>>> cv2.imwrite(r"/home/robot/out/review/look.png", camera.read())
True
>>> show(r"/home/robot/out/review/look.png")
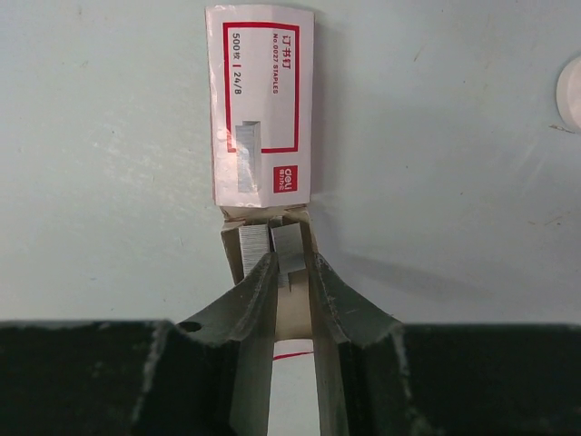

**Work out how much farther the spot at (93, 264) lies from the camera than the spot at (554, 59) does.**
2.9 centimetres

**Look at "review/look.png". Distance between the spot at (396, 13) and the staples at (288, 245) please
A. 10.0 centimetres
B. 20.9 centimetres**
A.

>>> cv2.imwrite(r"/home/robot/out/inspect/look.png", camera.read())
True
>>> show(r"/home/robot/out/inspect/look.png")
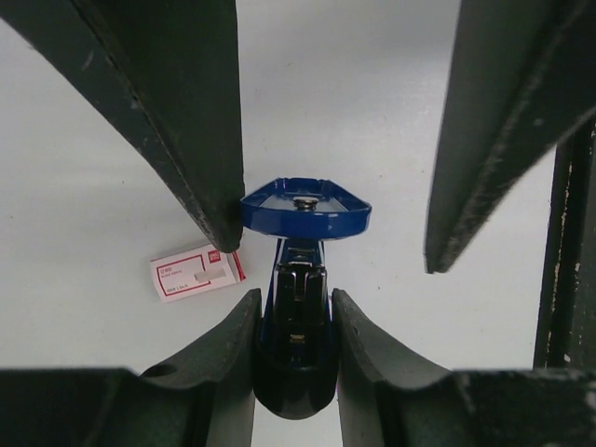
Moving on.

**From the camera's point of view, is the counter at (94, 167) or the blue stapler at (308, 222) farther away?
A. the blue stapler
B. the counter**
B.

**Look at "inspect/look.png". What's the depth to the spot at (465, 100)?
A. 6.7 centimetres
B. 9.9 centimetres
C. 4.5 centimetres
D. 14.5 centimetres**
A.

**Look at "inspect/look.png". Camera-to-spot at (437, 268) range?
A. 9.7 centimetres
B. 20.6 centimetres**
A.

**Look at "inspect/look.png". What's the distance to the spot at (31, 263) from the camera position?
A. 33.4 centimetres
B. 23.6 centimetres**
A.

